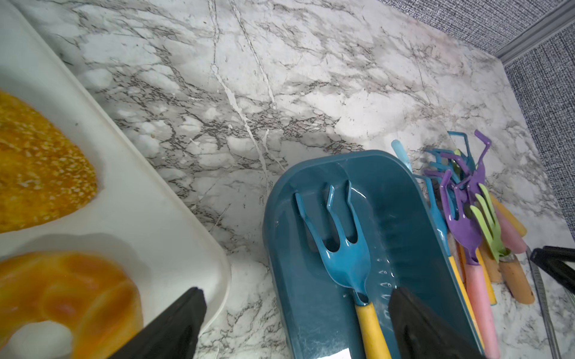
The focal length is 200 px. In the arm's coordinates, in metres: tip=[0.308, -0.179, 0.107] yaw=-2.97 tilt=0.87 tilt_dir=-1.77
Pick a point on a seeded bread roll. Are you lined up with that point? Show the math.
Seeded bread roll: pixel (60, 191)
Going straight down, the gripper lands at: (251, 277)
Error right in the picture ~ -0.131 m
Error up in the picture ~ 0.054 m
Picture right, in the arm's axes = (cos(yaw), sin(yaw)) = (cos(-2.97), sin(-2.97)) = (-0.985, -0.171)
Picture up, in the arm's axes = (-sin(yaw), cos(yaw)) = (0.171, -0.985)
Move = error right * picture right + error up * picture up = -0.131 * (-0.985, -0.171) + 0.054 * (0.171, -0.985) = (0.138, -0.031) m
Target = tip + move = (0.308, -0.179) + (0.138, -0.031) = (0.446, -0.210) m
Distance to move = sqrt(0.138**2 + (-0.031)**2) = 0.141 m
Lined up (within 0.02 m)? 0.141 >= 0.02, so no
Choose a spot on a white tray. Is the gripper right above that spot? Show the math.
White tray: pixel (136, 225)
Going straight down, the gripper lands at: (251, 277)
Error right in the picture ~ -0.093 m
Error up in the picture ~ 0.038 m
Picture right, in the arm's axes = (cos(yaw), sin(yaw)) = (cos(-2.97), sin(-2.97)) = (-0.985, -0.171)
Picture up, in the arm's axes = (-sin(yaw), cos(yaw)) = (0.171, -0.985)
Move = error right * picture right + error up * picture up = -0.093 * (-0.985, -0.171) + 0.038 * (0.171, -0.985) = (0.098, -0.022) m
Target = tip + move = (0.308, -0.179) + (0.098, -0.022) = (0.406, -0.201) m
Distance to move = sqrt(0.098**2 + (-0.022)**2) = 0.100 m
Lined up (within 0.02 m)? 0.100 >= 0.02, so no
